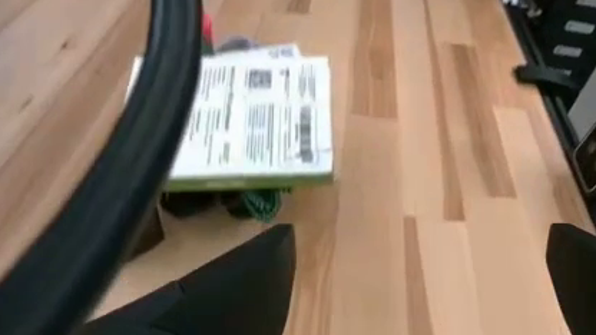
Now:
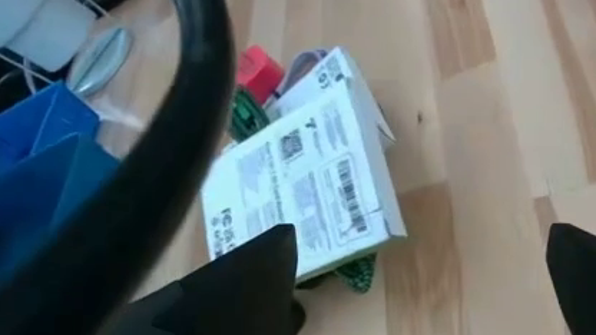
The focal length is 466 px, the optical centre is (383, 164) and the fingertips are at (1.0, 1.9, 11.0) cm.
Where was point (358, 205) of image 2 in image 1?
[311, 142]
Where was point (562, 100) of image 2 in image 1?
[437, 165]
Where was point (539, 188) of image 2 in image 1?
[409, 209]
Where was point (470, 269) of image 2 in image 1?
[342, 248]
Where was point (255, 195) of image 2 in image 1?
[204, 100]
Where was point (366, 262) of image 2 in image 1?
[279, 194]
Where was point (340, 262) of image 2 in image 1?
[265, 182]
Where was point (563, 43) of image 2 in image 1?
[444, 134]
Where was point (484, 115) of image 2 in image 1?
[381, 149]
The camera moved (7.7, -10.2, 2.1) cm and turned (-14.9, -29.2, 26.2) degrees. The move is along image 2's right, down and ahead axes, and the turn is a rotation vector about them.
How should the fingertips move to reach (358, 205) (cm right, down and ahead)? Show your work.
In image 1: (311, 142)
Lens distortion: small
Without the rotation = (311, 142) rotated by (14.9, 29.2, -26.2) degrees = (518, -6)
Shift in y = -6 - 205 = -211 px
Pixels from centre = -6 - 164 = -170 px
Depth = (focal length * move down - pixels from centre * move ahead) / shift = (466 * (-10.2) - (-170) * 2.1) / (-211) = (-4753.2 - (-357)) / (-211) = -4396.2 / (-211) = 20.8 cm
Right of the camera = (x - centre x) * depth / focal length = (358 - 383) * 20.8 / 466 = -1.1 cm
Down from the camera = (y - centre y) * depth / focal length = (205 - 164) * 20.8 / 466 = 1.8 cm
From the fingertips = (right, down, depth) - fingertips = (-1.1, 1.8, 20.8) - (1.0, 1.9, 11.0) = (-2.1, -0.1, 9.8) cm
Between the fingers? no
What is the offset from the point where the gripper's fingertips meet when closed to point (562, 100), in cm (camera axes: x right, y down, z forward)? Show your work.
In image 1: (437, 165)
Lens distortion: small
Without the rotation = (437, 165) rotated by (14.9, 29.2, -26.2) degrees = (680, -67)
Shift in y = -67 - 100 = -167 px
Pixels from centre = -67 - 164 = -231 px
Depth = (focal length * move down - pixels from centre * move ahead) / shift = (466 * (-10.2) - (-231) * 2.1) / (-167) = (-4753.2 - (-485.1)) / (-167) = -4268.1 / (-167) = 25.6 cm
Right of the camera = (x - centre x) * depth / focal length = (562 - 383) * 25.6 / 466 = 9.8 cm
Down from the camera = (y - centre y) * depth / focal length = (100 - 164) * 25.6 / 466 = -3.5 cm
From the fingertips = (right, down, depth) - fingertips = (9.8, -3.5, 25.6) - (1.0, 1.9, 11.0) = (8.8, -5.4, 14.6) cm
Between the fingers? no
